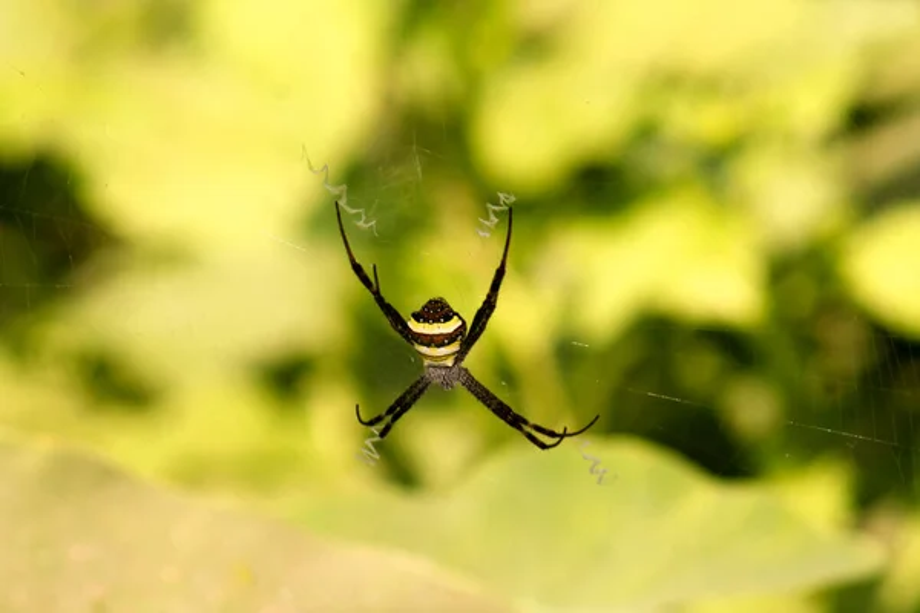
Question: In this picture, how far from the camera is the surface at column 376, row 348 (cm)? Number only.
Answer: 18.7

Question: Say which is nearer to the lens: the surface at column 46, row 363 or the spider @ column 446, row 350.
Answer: spider @ column 446, row 350

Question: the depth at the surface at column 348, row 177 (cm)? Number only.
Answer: 18.2

